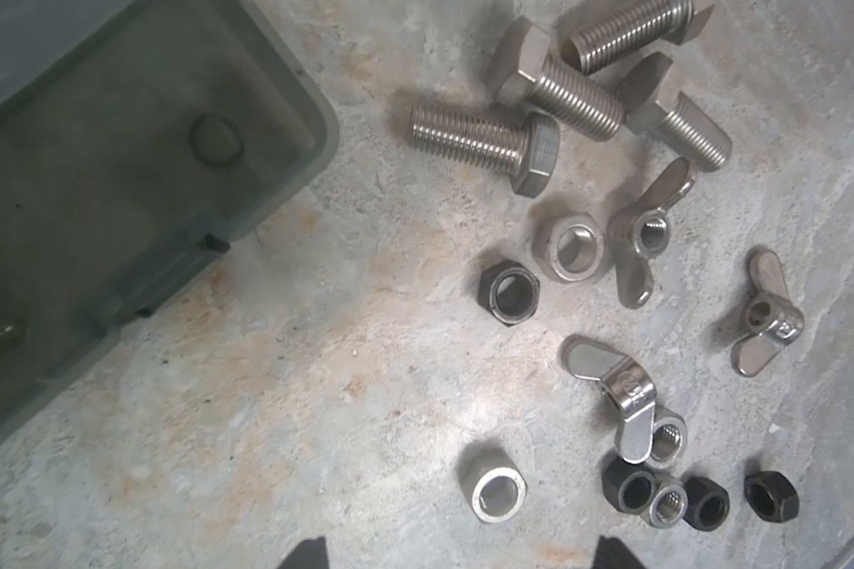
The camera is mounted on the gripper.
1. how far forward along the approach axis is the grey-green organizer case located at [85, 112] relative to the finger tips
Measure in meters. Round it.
0.08
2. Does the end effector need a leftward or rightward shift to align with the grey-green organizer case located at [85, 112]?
left
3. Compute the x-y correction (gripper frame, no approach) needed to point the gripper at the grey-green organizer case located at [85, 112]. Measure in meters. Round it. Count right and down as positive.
(-0.11, -0.08)
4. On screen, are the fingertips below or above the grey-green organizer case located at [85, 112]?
below
